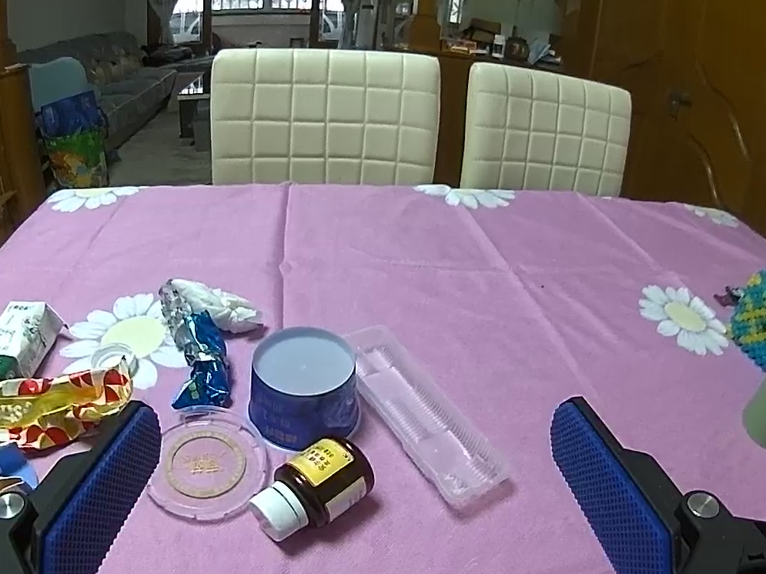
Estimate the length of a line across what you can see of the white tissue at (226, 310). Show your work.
Actual span ≈ 8.7 cm
Endpoints: (171, 283), (259, 327)
Apparent span = √((259 − 171)² + (327 − 283)²) = 98 px
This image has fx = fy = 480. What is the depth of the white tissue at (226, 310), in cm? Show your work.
Distance from the camera = focal length × actual span ÷ apparent span = 480 × 8.7 ÷ 98 = 42.6 cm
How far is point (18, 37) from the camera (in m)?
2.703
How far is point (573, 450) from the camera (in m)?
0.096
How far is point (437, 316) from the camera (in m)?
0.448
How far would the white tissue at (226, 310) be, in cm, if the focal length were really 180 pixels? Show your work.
Distance from the camera = focal length × actual span ÷ apparent span = 180 × 8.7 ÷ 98 = 16.0 cm
